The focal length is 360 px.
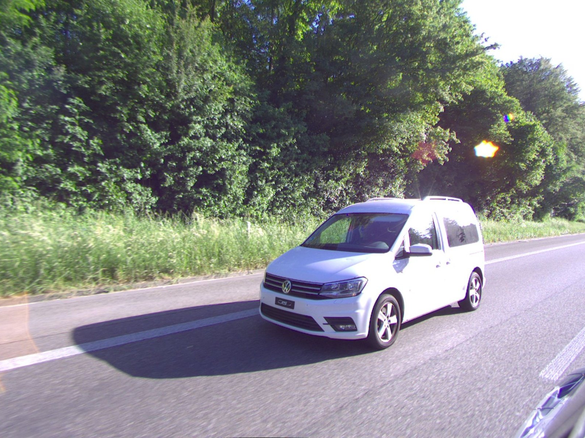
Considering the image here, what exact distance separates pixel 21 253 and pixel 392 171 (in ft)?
64.5

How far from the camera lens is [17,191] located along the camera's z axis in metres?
8.79

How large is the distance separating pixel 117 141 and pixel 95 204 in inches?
80.2

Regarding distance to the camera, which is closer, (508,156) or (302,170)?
(302,170)

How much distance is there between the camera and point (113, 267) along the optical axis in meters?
7.25

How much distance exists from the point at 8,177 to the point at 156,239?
4.58 metres

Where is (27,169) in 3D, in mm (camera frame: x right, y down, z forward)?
(-7222, -1304, 9381)

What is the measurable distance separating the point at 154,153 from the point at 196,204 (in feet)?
7.33

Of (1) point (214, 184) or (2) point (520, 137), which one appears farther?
(2) point (520, 137)

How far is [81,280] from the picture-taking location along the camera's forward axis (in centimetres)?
678

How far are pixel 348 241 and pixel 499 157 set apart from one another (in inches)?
1208

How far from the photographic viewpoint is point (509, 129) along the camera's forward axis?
25.5 metres

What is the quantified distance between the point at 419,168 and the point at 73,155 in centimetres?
1832

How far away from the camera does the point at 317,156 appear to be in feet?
54.4

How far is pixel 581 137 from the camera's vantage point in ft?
157

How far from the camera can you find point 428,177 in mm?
25184

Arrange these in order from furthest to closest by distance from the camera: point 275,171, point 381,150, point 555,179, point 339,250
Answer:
point 555,179 → point 381,150 → point 275,171 → point 339,250

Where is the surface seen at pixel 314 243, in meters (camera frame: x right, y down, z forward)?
(0.33, 0.36, 5.73)

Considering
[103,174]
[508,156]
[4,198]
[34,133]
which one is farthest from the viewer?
[508,156]

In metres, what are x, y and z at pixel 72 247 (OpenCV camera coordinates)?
(-4.55, 0.57, 7.22)

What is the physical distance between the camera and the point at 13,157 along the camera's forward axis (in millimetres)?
8817

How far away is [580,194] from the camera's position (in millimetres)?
52111

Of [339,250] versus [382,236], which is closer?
[339,250]
